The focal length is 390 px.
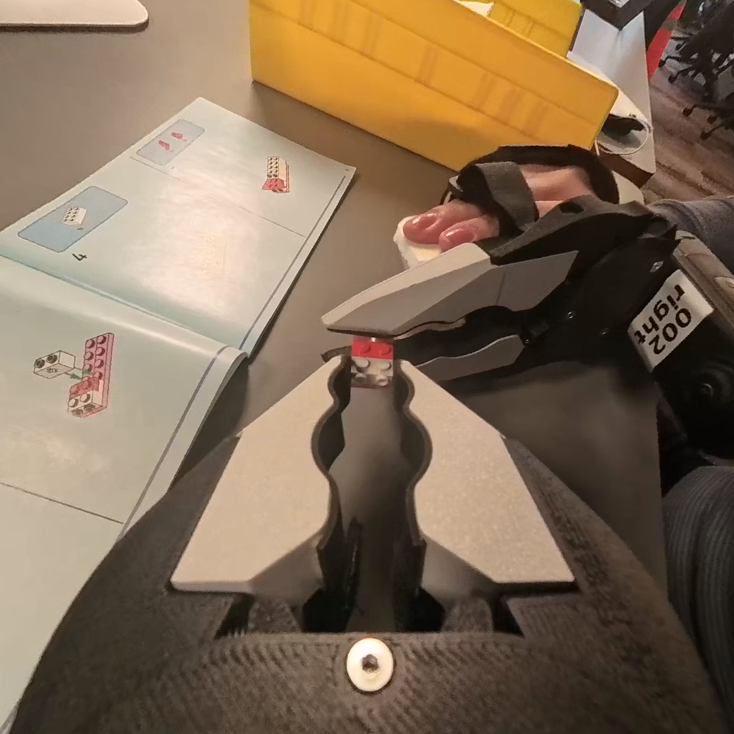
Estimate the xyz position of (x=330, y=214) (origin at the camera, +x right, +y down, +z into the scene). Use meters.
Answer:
(-0.025, -0.104, 0.281)

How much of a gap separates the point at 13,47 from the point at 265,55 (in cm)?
16.3

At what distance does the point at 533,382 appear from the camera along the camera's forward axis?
254 mm

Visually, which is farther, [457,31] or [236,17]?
[236,17]

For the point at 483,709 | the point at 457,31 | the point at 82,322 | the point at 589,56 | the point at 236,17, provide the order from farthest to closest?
the point at 589,56, the point at 236,17, the point at 457,31, the point at 82,322, the point at 483,709

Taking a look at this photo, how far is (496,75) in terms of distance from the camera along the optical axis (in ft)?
1.003

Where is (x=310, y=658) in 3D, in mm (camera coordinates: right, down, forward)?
(-7, 38, 47)

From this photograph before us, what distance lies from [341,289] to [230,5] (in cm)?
35.7

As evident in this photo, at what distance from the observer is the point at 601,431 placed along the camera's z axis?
0.248 metres

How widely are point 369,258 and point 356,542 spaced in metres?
0.184

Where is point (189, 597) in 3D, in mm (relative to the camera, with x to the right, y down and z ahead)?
(-28, 37, 59)

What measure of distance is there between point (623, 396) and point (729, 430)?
139 mm

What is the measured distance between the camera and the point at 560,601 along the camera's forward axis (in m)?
0.057

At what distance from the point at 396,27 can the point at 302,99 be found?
9.4 cm

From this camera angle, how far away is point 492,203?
0.167 meters

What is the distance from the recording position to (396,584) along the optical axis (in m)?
0.159

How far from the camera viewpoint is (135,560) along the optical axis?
64mm

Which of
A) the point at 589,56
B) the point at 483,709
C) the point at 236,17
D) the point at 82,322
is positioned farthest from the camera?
the point at 589,56

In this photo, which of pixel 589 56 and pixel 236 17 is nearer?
pixel 236 17

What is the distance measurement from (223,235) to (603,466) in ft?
0.888

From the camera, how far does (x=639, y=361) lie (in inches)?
11.92

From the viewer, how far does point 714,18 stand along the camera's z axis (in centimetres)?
374.1

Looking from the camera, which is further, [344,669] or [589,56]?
[589,56]
